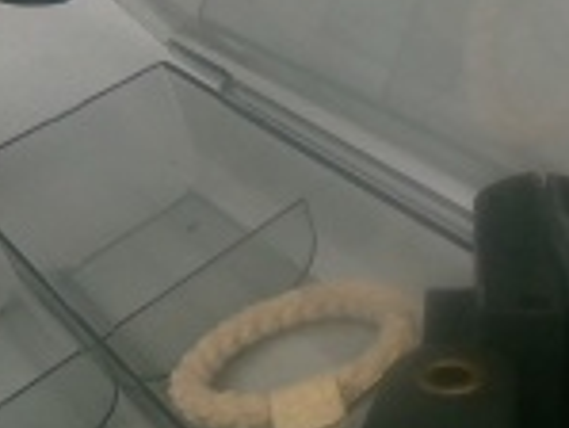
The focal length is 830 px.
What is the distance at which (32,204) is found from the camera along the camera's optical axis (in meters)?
0.245

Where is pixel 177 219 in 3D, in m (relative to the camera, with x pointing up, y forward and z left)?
(-0.002, 0.264, 0.030)

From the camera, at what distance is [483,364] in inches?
2.86

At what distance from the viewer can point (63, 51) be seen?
1.202 feet

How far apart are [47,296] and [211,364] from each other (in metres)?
0.061

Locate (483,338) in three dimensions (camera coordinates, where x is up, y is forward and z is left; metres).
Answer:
(-0.012, 0.078, -0.019)

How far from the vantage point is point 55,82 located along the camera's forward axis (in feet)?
1.139

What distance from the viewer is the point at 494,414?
6.6 cm

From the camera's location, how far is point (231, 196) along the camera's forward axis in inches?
10.47

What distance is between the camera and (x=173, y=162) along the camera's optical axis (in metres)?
0.287

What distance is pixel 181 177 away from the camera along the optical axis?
28.0cm

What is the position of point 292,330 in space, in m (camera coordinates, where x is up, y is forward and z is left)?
(-0.030, 0.218, -0.003)

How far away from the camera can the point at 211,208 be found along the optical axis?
264 millimetres
